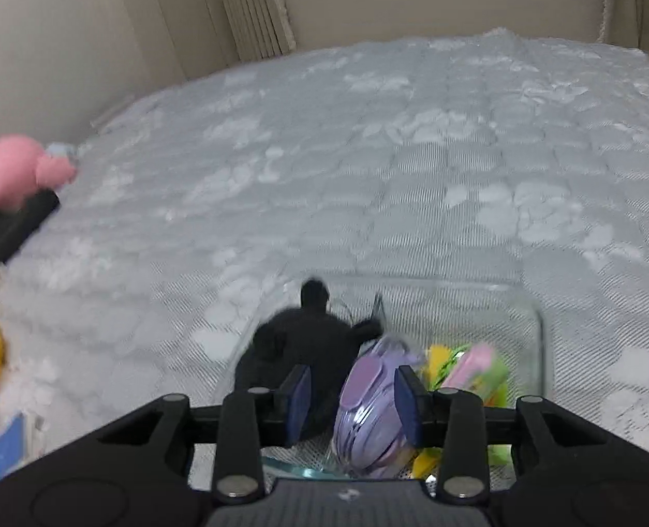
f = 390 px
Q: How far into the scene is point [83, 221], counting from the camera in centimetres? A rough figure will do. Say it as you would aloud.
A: sixty-one centimetres
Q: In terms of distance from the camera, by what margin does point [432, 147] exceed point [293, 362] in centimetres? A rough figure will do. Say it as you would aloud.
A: twenty-six centimetres
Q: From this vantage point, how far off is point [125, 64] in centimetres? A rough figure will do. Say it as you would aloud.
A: one hundred thirty centimetres
